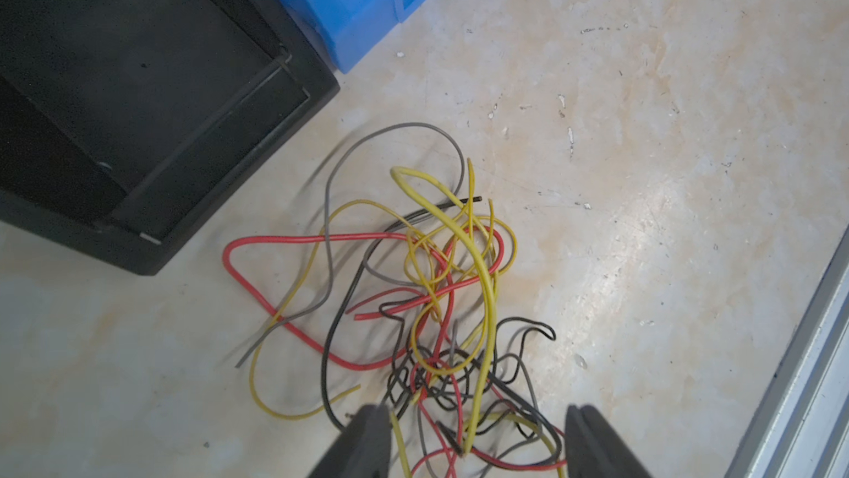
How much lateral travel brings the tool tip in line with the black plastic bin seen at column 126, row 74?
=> left by 0.177 meters
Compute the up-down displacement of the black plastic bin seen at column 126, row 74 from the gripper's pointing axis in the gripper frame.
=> up by 0.058 meters
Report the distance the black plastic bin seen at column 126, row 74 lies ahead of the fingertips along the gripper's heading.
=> approximately 0.137 meters
